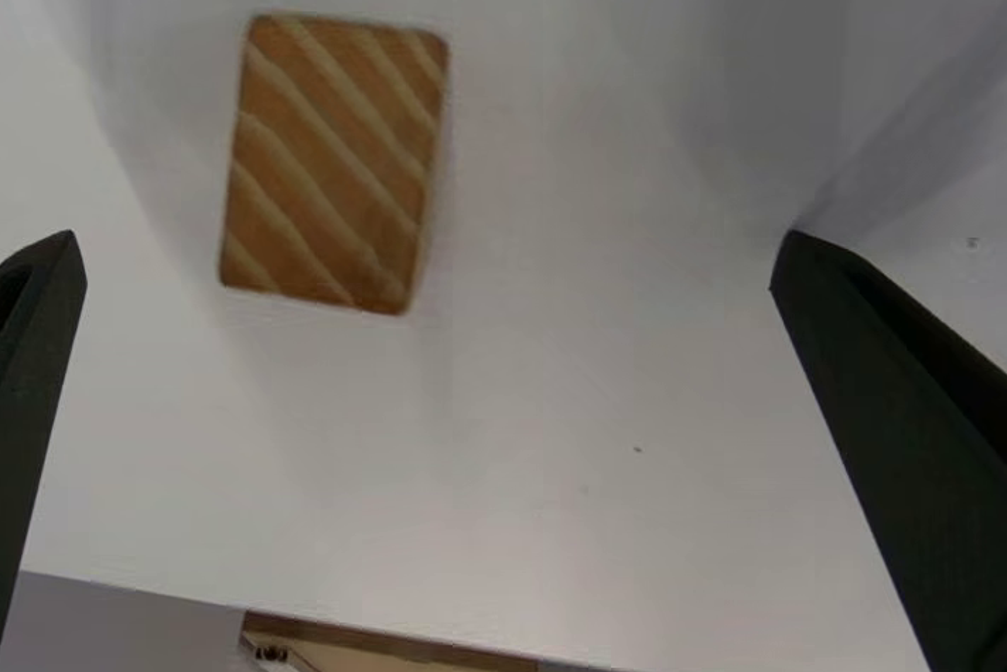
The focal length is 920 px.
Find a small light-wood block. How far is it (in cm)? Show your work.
Pixel: (335, 164)
Edge pixels: (315, 303), (350, 21)
Apparent size = √((350 − 315)² + (303 − 21)²) = 284 px
True size ≈ 3.6 cm
Distance = focal length × true size / apparent size = 920 × 3.6 / 284 = 11.7 cm
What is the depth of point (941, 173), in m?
0.11
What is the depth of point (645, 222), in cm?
13.3
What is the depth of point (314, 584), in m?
0.32
